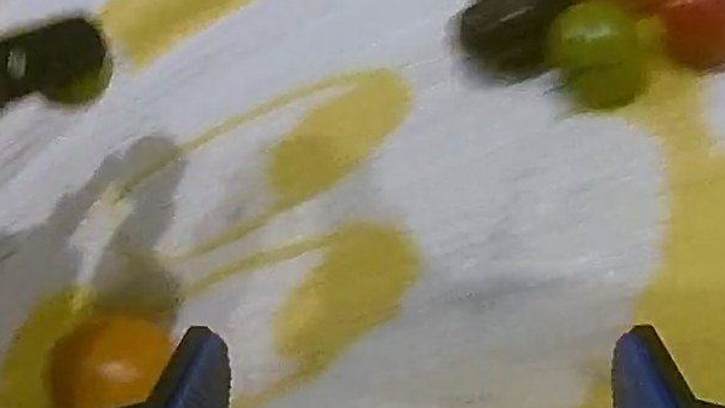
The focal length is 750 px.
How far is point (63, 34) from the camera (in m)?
0.188
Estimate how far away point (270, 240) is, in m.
0.219
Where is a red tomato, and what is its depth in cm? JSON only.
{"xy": [701, 17], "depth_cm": 19.4}
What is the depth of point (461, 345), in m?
0.175
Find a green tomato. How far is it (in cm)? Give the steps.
Pixel: (593, 39)
Edges: (581, 4), (615, 106)
Size in pixels = sqrt((615 - 581)^2 + (106 - 4)^2) = 108 px
Real size: about 3.0 cm
Distance = focal length * real size / size in pixels = 750 * 3.0 / 108 = 20.8 cm
